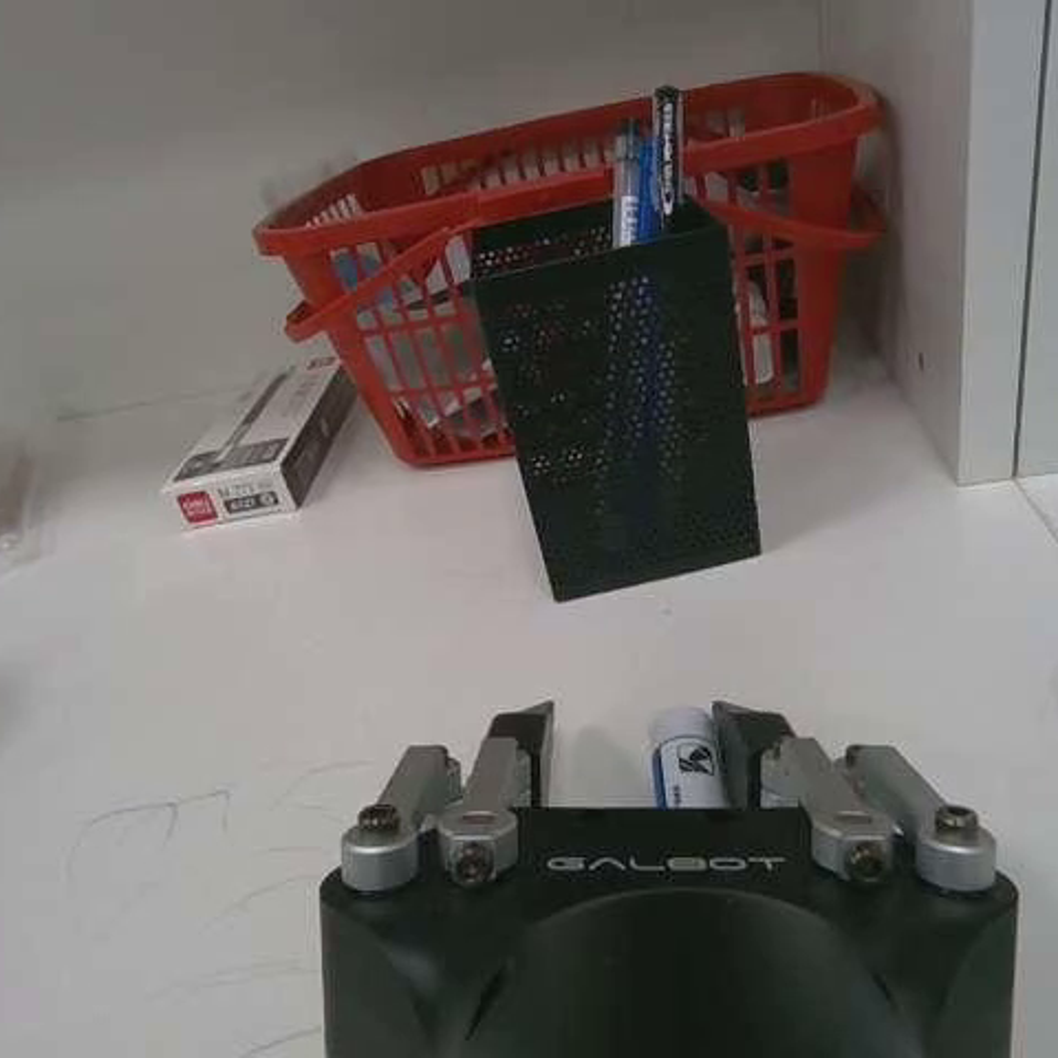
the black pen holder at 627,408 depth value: 25.7 cm
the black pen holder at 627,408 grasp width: 7.0 cm
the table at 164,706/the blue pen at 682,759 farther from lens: the table
